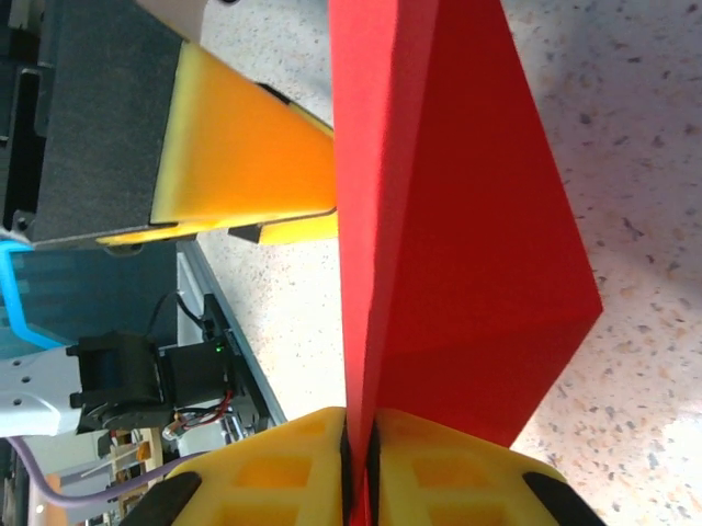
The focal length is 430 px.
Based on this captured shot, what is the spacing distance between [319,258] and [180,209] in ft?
0.622

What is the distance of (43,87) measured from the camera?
0.097 m

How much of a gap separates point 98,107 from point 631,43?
0.130 metres

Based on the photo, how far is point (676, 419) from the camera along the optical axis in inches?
4.35

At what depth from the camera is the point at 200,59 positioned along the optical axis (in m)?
0.081

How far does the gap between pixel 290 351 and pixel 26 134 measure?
0.826ft

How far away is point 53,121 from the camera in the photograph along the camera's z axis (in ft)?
0.299

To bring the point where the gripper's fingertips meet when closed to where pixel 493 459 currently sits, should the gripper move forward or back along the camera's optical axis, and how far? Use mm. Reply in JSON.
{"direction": "back", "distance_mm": 28}

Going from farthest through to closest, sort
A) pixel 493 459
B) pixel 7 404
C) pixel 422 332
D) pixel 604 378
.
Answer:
pixel 7 404, pixel 604 378, pixel 422 332, pixel 493 459

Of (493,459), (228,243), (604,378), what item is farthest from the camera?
(228,243)

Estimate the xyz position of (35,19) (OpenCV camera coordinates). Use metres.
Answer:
(-0.080, -0.063, 0.108)

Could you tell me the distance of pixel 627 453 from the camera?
12.2cm

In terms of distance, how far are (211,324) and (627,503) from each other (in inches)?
17.96

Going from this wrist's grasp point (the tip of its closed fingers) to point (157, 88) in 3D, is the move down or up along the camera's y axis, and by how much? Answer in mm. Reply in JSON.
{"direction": "up", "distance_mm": 69}

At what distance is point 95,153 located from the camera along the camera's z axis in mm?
89

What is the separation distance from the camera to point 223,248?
469 millimetres

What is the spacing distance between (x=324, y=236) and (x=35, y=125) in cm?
9.2

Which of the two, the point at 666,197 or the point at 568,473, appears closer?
the point at 666,197

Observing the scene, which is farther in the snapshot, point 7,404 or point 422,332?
point 7,404

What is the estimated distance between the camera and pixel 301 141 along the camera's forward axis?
0.091 meters

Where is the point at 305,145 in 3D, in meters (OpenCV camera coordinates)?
(-0.010, -0.026, 0.092)

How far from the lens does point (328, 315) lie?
0.271m

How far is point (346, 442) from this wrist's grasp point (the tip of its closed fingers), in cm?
1.6

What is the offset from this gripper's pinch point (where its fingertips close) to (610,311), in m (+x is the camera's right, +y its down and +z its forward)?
(0.073, -0.022, 0.029)

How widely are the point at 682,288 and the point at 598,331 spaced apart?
26 millimetres

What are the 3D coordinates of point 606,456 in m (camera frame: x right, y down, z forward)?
(0.076, 0.057, 0.127)

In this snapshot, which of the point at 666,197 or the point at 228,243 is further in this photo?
the point at 228,243
